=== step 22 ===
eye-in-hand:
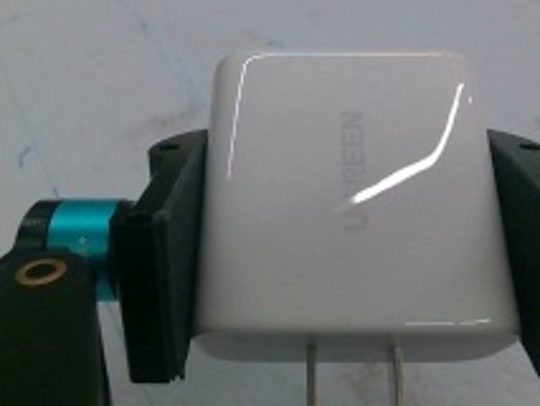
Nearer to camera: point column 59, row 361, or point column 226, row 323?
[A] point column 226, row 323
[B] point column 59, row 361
B
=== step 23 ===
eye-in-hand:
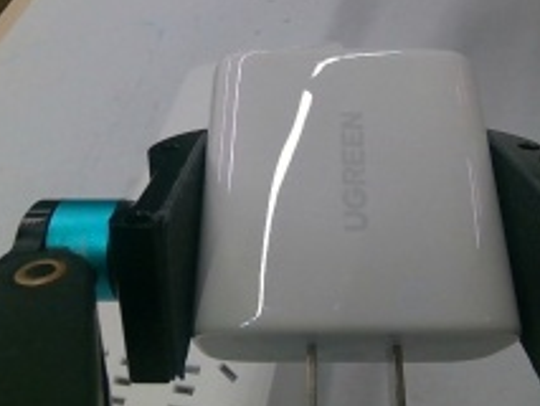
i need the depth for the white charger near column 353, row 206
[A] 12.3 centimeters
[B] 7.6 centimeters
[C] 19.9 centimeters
B
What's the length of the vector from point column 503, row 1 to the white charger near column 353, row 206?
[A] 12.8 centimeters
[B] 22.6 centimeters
B
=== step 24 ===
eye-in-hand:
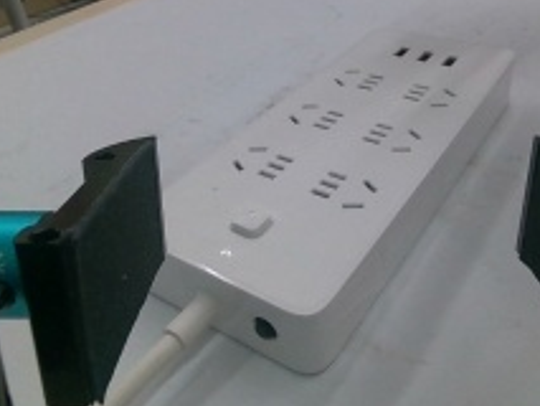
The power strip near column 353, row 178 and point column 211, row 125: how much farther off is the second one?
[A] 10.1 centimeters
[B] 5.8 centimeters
A
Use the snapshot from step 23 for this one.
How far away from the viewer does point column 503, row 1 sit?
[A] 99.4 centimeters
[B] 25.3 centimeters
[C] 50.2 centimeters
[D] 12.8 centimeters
B
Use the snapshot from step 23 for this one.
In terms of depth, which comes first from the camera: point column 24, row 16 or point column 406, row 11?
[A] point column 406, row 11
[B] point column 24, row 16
A
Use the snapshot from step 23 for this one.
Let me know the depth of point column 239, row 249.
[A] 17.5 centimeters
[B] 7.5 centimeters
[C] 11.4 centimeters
B
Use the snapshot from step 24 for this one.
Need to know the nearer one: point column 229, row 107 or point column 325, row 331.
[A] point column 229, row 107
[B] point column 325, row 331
B
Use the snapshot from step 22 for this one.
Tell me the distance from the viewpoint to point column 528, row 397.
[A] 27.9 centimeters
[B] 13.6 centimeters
B
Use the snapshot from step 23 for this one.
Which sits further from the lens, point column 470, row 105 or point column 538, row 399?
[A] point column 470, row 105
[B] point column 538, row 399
B
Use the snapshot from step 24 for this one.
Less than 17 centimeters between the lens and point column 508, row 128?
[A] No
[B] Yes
A
